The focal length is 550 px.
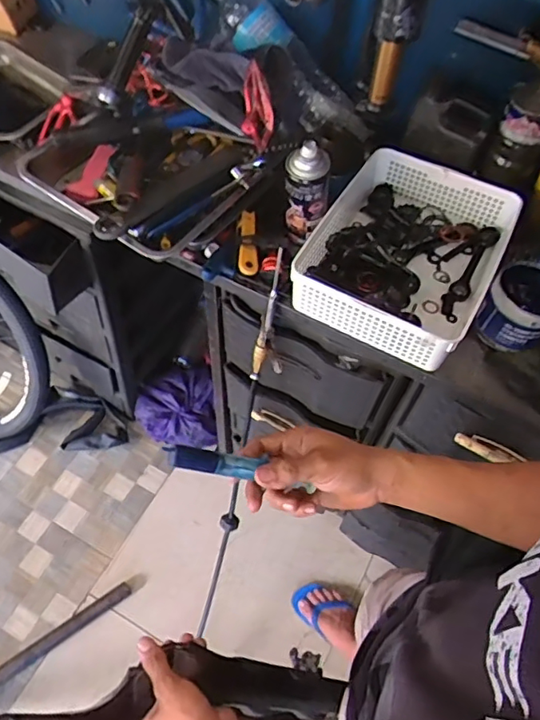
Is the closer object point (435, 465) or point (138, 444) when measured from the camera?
point (435, 465)

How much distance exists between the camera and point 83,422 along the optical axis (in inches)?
64.09

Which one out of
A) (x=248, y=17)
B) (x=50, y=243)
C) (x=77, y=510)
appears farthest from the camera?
(x=77, y=510)

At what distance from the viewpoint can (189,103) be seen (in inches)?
34.23

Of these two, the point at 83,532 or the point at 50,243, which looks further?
the point at 83,532

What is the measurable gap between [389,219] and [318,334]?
8.40 inches

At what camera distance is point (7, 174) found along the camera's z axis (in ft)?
3.13

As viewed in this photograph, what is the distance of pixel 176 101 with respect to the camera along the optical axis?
2.855 ft

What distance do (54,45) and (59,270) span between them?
1.495ft

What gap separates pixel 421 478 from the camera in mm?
528

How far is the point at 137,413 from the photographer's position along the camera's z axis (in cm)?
157.2

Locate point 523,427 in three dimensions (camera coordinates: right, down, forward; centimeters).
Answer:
(35.2, 9.4, 76.2)

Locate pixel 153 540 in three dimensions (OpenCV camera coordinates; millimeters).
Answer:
(-318, 496, 1505)

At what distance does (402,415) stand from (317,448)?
459 mm

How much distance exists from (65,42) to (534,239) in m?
1.06

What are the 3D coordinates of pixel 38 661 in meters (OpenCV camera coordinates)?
(-0.559, 0.729, 1.328)

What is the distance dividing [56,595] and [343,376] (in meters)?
1.01

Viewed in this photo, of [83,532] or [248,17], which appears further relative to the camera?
[83,532]

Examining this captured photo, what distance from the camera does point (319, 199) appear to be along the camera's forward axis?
814 mm

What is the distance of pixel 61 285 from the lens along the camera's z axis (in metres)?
1.21

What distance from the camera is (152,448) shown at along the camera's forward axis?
1608 mm

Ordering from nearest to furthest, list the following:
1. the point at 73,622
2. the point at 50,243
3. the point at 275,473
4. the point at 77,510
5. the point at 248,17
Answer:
the point at 275,473, the point at 248,17, the point at 50,243, the point at 73,622, the point at 77,510

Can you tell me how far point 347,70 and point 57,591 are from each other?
1360mm
